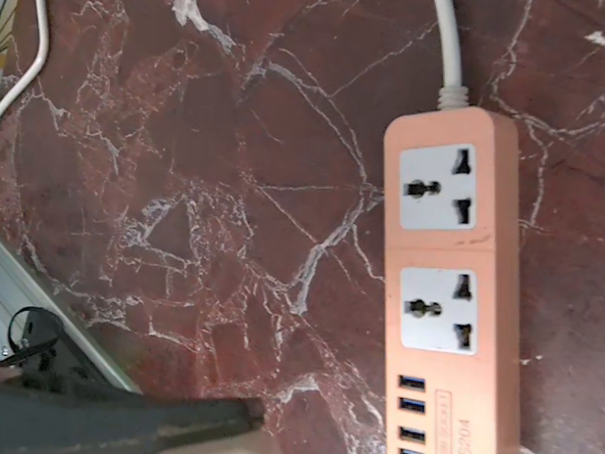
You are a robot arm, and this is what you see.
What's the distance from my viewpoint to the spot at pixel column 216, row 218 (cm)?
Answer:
39 centimeters.
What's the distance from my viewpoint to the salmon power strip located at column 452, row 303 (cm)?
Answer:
27 centimeters.
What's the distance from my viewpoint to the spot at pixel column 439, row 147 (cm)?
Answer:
27 centimeters.
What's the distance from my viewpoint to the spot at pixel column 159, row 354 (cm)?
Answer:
42 centimeters.
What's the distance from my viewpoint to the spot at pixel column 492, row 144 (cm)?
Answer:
26 centimeters.
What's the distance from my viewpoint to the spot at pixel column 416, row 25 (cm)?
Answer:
31 centimeters.
